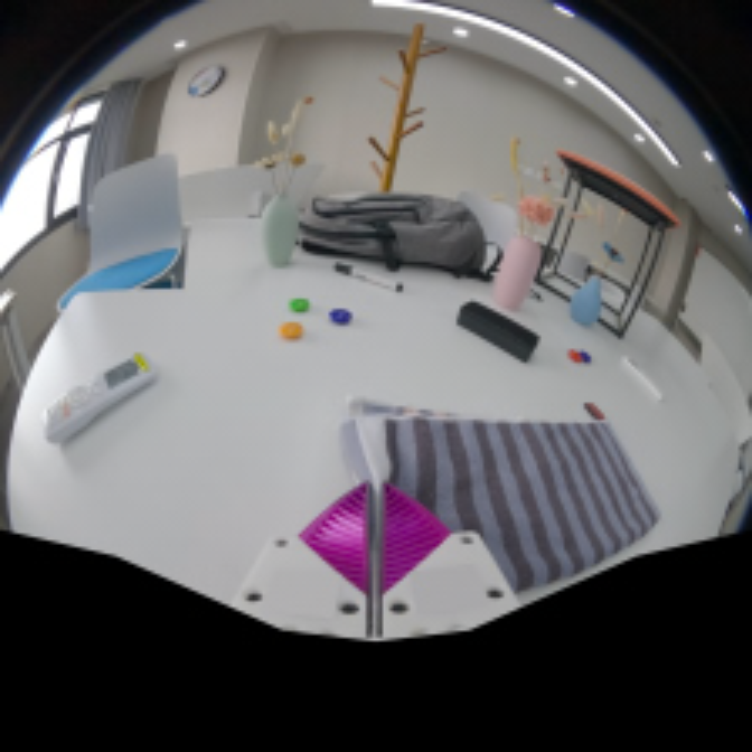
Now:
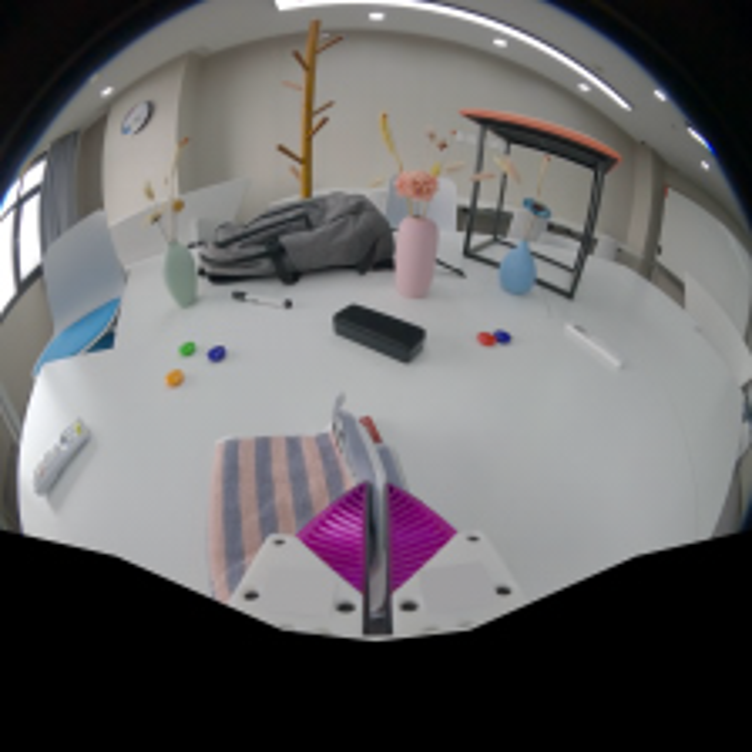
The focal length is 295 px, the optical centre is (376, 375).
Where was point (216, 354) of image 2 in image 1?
[339, 316]
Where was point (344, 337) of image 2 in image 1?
[466, 329]
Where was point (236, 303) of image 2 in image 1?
[340, 275]
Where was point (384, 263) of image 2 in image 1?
[476, 272]
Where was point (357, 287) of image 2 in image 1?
[458, 288]
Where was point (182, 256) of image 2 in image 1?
[288, 213]
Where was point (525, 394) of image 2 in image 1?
[608, 405]
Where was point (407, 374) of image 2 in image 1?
[527, 372]
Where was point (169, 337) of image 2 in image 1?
[266, 290]
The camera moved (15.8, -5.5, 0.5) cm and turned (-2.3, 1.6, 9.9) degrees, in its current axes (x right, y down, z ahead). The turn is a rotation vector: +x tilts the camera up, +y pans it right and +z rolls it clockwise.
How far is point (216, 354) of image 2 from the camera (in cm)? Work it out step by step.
Match in image 1: (339, 316)
Lens distortion: too large to triangulate
Estimated depth ~ 37.8 cm
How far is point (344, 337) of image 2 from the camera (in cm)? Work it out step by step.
Match in image 1: (466, 329)
Lens distortion: small
Without the rotation = (466, 329) rotated by (2.3, -1.6, -9.9) degrees = (448, 303)
Parallax in x = 448 - 344 = 104 px
Pixels from centre = 448 - 376 = 72 px
Depth = (focal length * move right - pixels from centre * move ahead) / parallax = (295 * 15.8 - 72 * 0.5) / 104 = (4661 - 36) / 104 = 4625 / 104 = 44.5 cm
